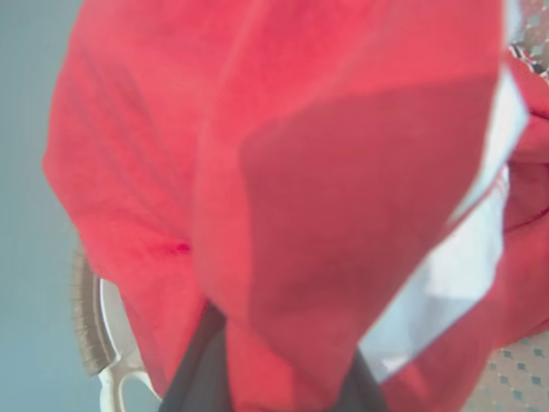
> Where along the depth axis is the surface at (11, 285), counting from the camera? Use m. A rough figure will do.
0.39 meters.
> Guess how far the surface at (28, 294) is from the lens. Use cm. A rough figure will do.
38 centimeters.
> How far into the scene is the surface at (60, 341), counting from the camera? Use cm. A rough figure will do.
37 centimeters.
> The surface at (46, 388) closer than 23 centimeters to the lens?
No.
